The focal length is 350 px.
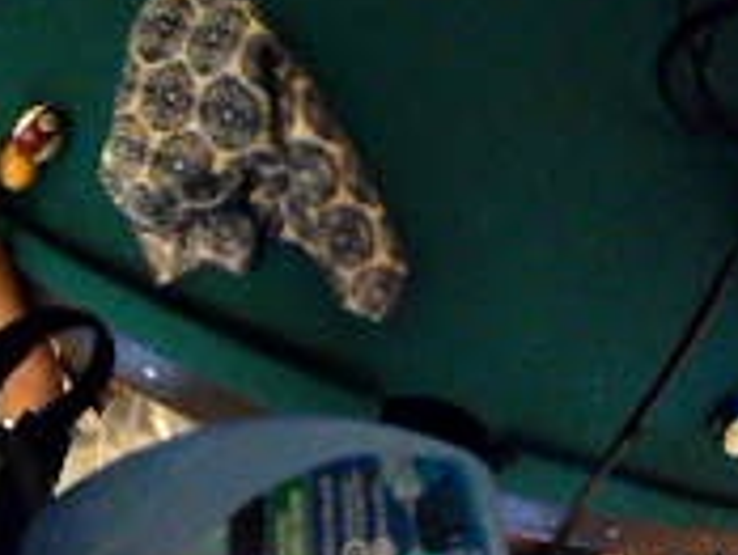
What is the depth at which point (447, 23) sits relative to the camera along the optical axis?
0.168m

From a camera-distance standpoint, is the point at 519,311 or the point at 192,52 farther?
the point at 519,311

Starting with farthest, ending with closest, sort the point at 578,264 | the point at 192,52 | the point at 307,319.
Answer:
the point at 307,319 > the point at 578,264 > the point at 192,52

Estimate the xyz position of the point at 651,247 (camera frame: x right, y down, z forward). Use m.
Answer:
(0.179, -0.024, 0.173)

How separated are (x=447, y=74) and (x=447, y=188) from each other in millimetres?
72

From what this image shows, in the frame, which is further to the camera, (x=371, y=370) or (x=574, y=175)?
(x=371, y=370)

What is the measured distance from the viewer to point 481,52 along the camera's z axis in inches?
6.71

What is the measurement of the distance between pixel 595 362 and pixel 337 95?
0.255 m

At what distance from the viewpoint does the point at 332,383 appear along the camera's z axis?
0.879 ft

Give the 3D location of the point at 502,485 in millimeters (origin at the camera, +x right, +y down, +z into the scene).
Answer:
(125, 190, 266)

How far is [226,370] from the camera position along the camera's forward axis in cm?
27.9

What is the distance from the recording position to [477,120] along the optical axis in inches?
7.39

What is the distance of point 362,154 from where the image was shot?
214mm

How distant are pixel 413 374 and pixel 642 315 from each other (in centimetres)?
18.1

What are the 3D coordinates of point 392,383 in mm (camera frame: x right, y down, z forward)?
(19, 88, 279)

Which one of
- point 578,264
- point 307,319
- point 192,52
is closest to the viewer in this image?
point 192,52

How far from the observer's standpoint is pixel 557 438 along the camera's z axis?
0.243 meters

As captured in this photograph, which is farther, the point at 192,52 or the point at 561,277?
the point at 561,277

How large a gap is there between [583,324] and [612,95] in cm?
15.1

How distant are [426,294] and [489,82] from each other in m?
0.147

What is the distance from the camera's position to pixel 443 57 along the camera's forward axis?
0.178 meters

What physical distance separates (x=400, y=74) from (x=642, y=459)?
37.0 cm

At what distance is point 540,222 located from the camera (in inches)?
7.78
